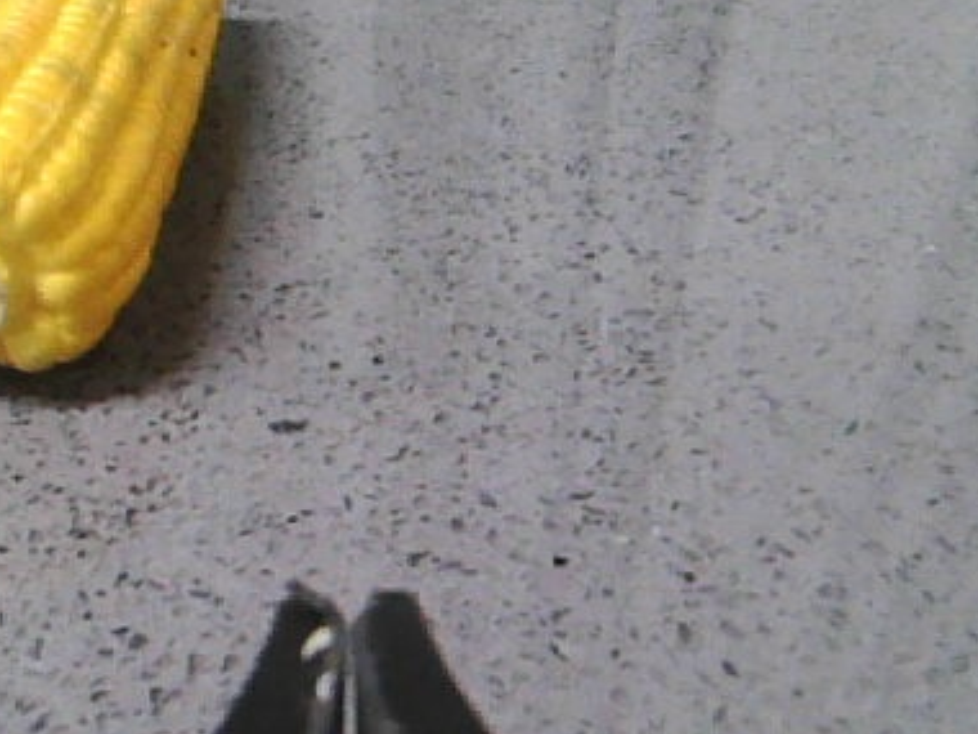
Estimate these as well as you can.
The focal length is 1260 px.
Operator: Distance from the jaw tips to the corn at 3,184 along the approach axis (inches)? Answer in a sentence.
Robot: The gripper's remaining advance to be level with the corn at 3,184 is 3.4in.
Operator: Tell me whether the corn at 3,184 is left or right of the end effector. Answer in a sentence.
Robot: With the gripper as reference, the corn at 3,184 sits to the left.
